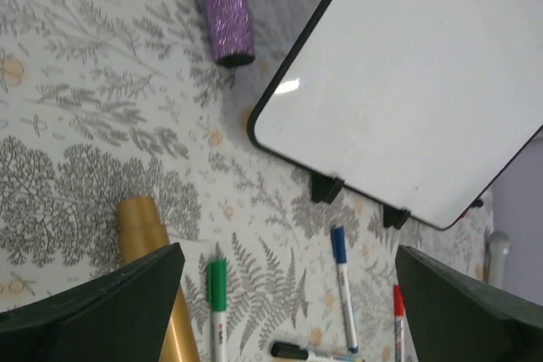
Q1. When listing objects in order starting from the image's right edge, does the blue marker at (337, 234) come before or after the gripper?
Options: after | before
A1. before

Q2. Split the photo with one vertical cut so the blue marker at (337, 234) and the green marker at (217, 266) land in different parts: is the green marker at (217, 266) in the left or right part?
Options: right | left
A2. left

